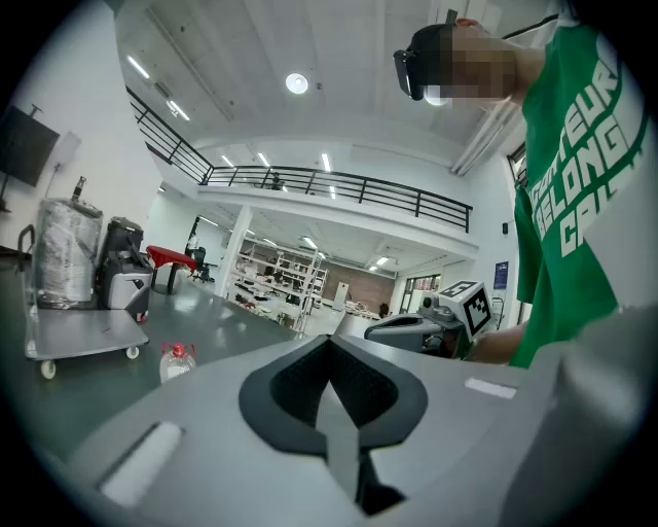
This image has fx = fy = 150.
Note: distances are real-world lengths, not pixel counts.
- direct distance the spot at column 335, row 181–the spot at column 232, row 202: 2.74 m.
- closer to camera (the spot at column 365, row 151 vs the spot at column 195, row 321): The spot at column 195, row 321.
- measured depth of the spot at column 454, row 187: 3.36 m.
- the spot at column 232, row 202 depth from viewpoint: 3.62 m.
- the spot at column 260, row 155 camera range: 5.83 m.
